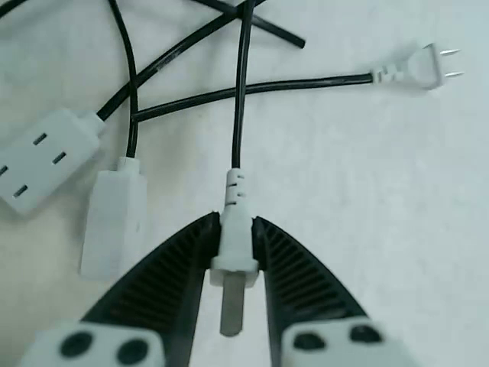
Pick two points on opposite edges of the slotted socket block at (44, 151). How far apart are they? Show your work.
Physical size ~ 2.7 cm
Edge pixels: (26, 131), (68, 177)
Size in pixels = sqrt((68 - 26)**2 + (177 - 131)**2) = 62 px
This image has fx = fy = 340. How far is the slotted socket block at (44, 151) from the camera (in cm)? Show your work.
Distance from the camera = focal length * physical size / size in pixels = 340 * 2.7 / 62 = 14.8 cm
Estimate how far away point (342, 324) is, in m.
0.079
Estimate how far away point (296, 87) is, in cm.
18.4
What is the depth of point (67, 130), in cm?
15.5
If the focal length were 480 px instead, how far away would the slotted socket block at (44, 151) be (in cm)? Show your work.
Distance from the camera = focal length * physical size / size in pixels = 480 * 2.7 / 62 = 20.9 cm
